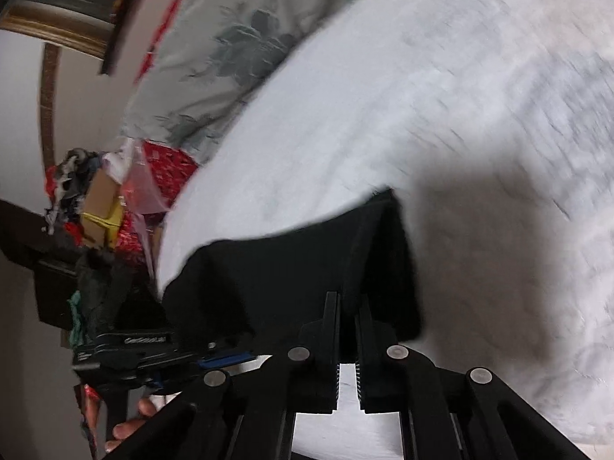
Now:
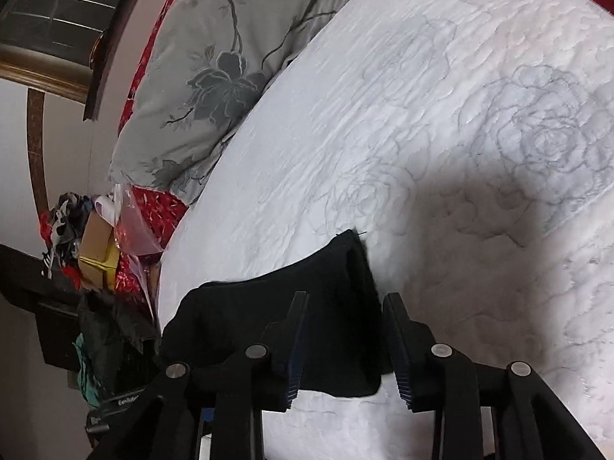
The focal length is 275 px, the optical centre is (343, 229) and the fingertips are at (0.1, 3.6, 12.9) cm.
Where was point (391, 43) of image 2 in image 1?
[439, 15]
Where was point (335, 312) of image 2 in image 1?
[368, 273]
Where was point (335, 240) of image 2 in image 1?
[371, 199]
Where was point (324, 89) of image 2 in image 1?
[364, 52]
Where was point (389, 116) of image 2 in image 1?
[436, 80]
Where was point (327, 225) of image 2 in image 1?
[361, 183]
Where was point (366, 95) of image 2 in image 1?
[411, 60]
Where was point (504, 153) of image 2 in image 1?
[556, 127]
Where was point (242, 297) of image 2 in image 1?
[257, 256]
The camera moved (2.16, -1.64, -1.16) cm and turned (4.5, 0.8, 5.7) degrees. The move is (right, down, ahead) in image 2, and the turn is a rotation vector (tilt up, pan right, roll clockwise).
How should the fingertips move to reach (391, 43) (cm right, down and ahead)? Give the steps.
Same point in image 1: (439, 15)
Lens distortion: too large to triangulate
Depth ~ 21.2 cm
Right of the camera ~ 4.5 cm
Down from the camera ~ -17.4 cm
Offset = (right, down, depth) - fingertips = (4.5, -17.4, 21.2) - (0.1, 3.6, 12.9) = (4.4, -21.0, 8.3) cm
Between the fingers? no
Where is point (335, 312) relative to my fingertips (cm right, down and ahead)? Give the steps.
Same point in image 1: (368, 273)
Lens distortion: small
Corrected for the turn = (368, 273) rotated by (-4.5, -0.8, -5.7) degrees = (370, 293)
Disparity in x = 370 - 335 = 35 px
Pixels from centre = 370 - 343 = 27 px
Depth = (focal length * move right - pixels from centre * move ahead) / disparity = (275 * 2.16 - 27 * (-1.16)) / 35 = (594 - (-31.32)) / 35 = 625.32 / 35 = 17.9 cm
Right of the camera ~ -0.6 cm
Down from the camera ~ 5.6 cm
Offset = (right, down, depth) - fingertips = (-0.6, 5.6, 17.9) - (0.1, 3.6, 12.9) = (-0.7, 2.0, 5.0) cm
Between the fingers? no
